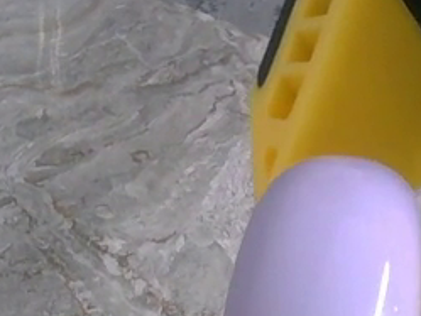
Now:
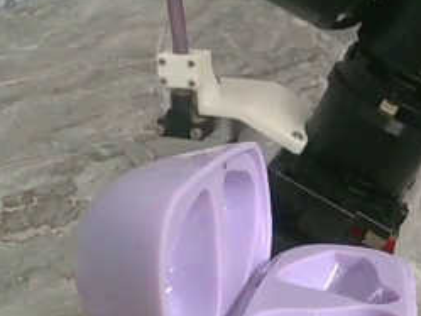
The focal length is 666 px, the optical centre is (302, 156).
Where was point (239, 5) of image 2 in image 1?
[134, 0]
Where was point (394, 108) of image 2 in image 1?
moved
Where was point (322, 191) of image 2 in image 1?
hidden
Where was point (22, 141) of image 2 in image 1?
out of view
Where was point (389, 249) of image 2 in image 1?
out of view
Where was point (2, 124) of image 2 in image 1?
out of view
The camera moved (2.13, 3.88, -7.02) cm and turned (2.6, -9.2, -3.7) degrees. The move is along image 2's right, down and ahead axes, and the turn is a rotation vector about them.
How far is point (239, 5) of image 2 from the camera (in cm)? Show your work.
Match in image 1: (134, 0)
Lens distortion: small
Without the rotation = (134, 0) rotated by (-2.6, 9.2, 3.7) degrees = (254, 28)
Shift in y = 28 − 5 = 23 px
Pixels from centre = 28 − 156 = -128 px
Depth = (focal length × move down − pixels from centre × move ahead) / shift = (666 × 3.88 − (-128) × (-7.02)) / 23 = (2584.08 − 898.56) / 23 = 1685.52 / 23 = 73.3 cm
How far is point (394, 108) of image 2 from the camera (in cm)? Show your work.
Match in image 1: it moved, so can't triangulate
Depth ≈ 28.0 cm
